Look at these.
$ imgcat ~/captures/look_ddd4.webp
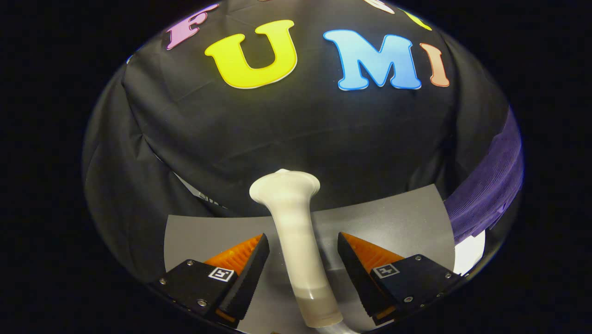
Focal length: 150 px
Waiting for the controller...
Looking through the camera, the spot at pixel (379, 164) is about 0.695 metres away.
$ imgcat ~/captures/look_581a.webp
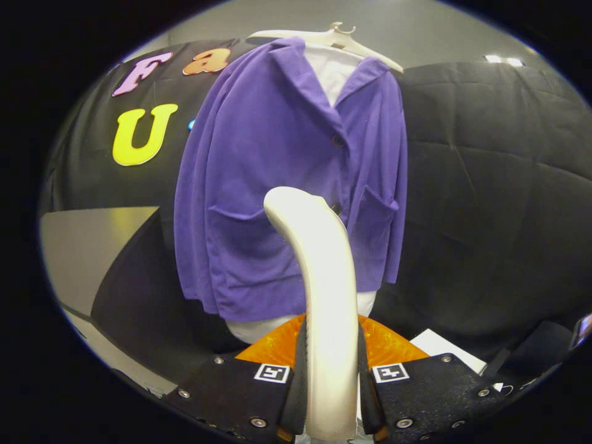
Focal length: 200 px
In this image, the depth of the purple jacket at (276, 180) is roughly 0.291 metres.
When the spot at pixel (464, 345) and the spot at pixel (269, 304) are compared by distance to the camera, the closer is the spot at pixel (269, 304).
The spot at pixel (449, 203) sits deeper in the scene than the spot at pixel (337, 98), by 0.320 metres.
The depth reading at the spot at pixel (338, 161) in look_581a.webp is 0.294 metres.
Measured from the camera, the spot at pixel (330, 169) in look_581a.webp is 0.298 metres away.
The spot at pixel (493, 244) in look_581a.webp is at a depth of 0.445 metres.
